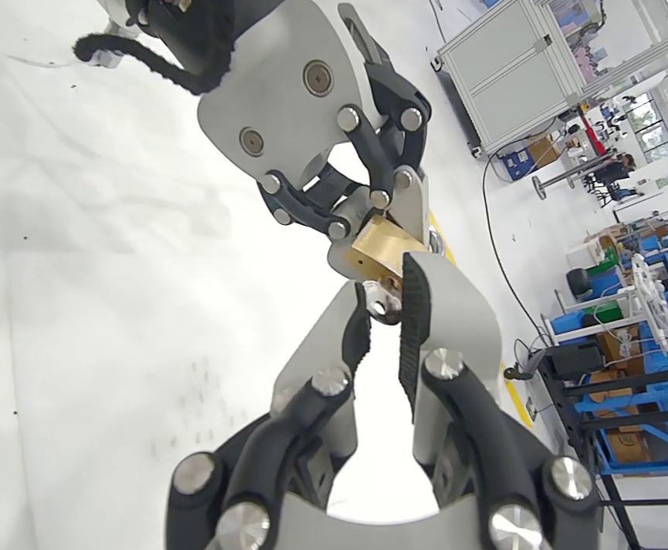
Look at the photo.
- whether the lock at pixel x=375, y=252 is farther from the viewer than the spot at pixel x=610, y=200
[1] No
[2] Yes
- 1
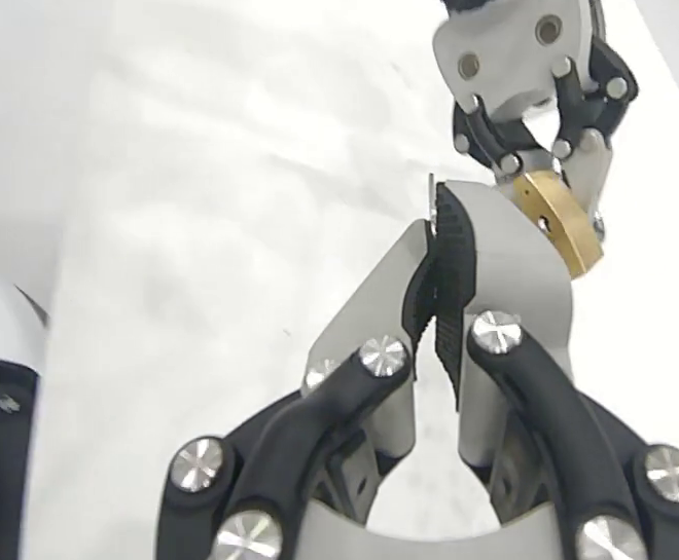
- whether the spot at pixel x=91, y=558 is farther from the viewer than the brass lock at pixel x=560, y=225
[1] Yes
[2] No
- 1
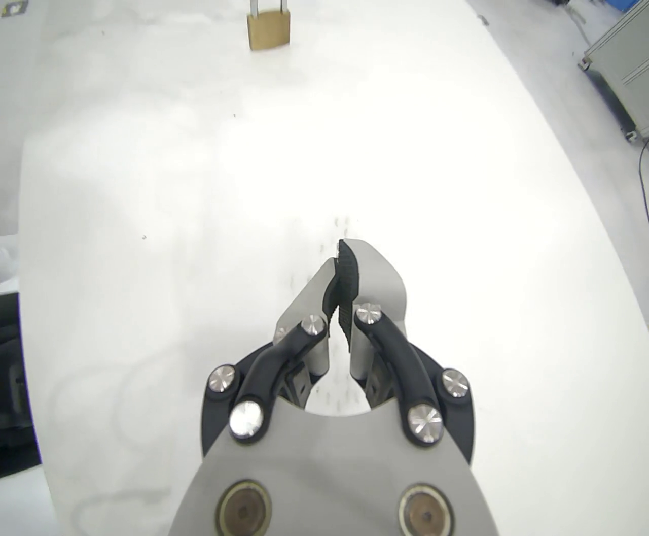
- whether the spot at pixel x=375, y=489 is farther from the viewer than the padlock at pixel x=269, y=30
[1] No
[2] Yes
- 1
